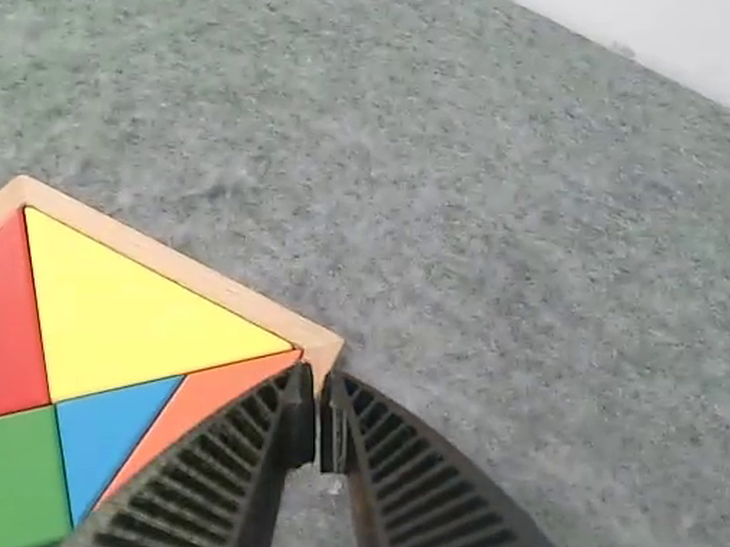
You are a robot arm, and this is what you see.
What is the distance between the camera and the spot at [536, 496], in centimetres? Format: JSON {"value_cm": 20.4}
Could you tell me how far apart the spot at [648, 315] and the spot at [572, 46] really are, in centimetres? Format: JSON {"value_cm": 18.1}
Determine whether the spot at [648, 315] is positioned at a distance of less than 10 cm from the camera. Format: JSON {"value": false}
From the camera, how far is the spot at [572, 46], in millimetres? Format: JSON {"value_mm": 370}
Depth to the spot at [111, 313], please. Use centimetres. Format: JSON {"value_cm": 19.5}
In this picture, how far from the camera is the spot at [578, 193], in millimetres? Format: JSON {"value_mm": 297}
